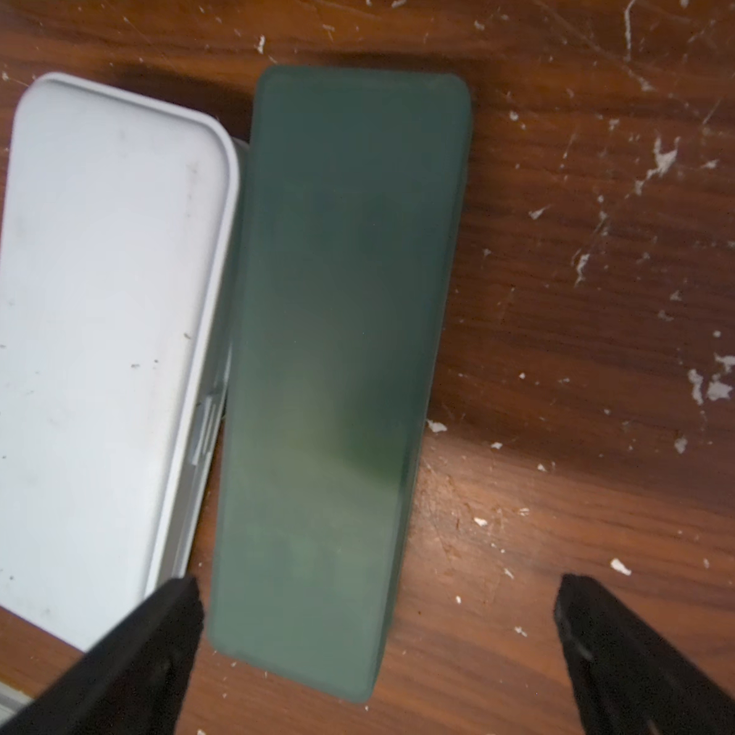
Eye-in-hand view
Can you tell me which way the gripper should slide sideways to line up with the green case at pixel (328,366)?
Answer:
left
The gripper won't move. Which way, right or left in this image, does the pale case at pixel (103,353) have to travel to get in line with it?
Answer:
right
